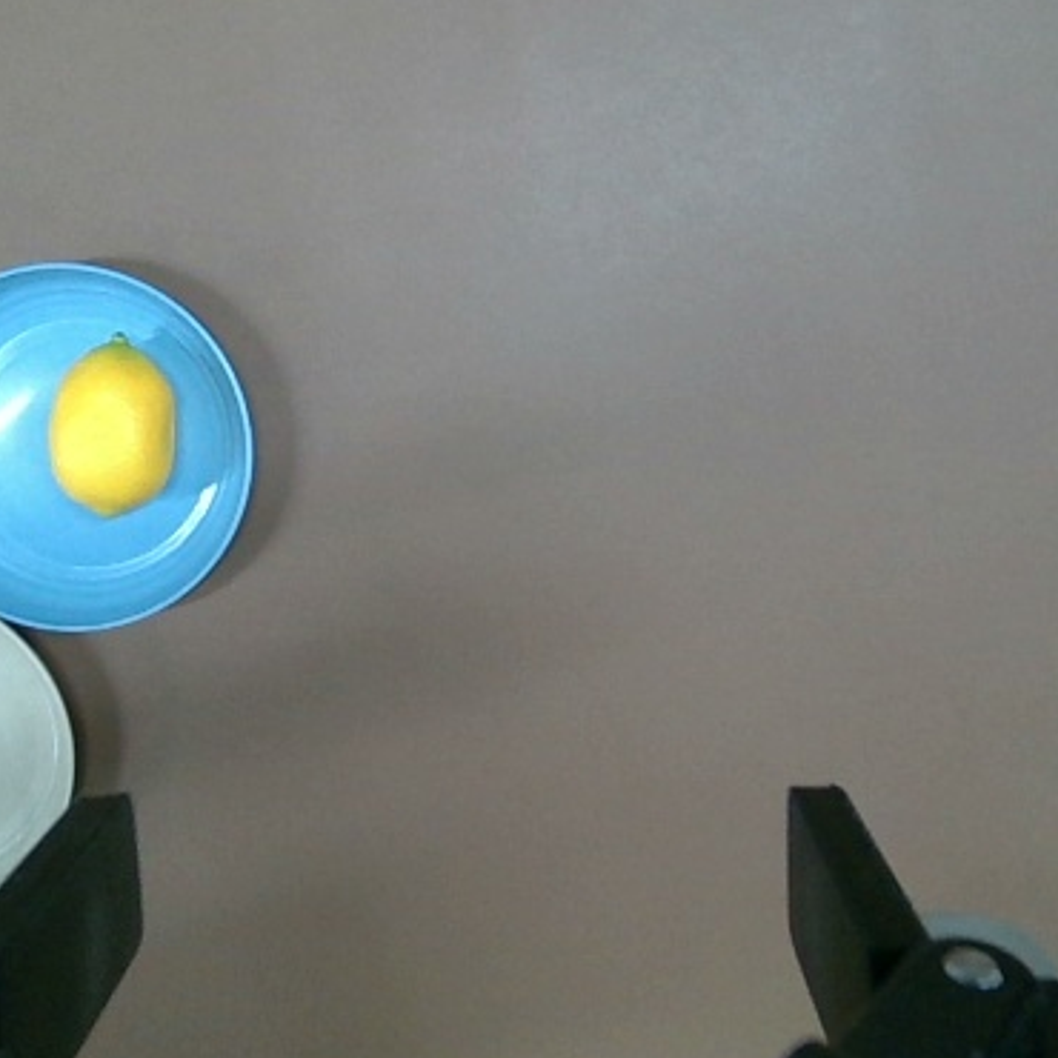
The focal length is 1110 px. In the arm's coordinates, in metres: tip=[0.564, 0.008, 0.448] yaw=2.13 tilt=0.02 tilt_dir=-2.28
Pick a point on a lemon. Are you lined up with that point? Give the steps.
Lemon: pixel (110, 430)
Spot straight below the gripper: (517, 435)
Gap right in the image ≈ -0.201 m
Gap up in the image ≈ 0.013 m
Image right, in the arm's axes = (cos(yaw), sin(yaw)) = (cos(2.13), sin(2.13)) = (-0.531, 0.848)
Image up, in the arm's axes = (-sin(yaw), cos(yaw)) = (-0.848, -0.531)
Move = gap right * image right + gap up * image up = -0.201 * (-0.531, 0.848) + 0.013 * (-0.848, -0.531) = (0.096, -0.177) m
New position = tip + move = (0.564, 0.008) + (0.096, -0.177) = (0.660, -0.169) m
Length of the move = sqrt(0.096^2 + (-0.177)^2) = 0.201 m
Lined up (within 0.02 m)? 0.201 >= 0.02, so no
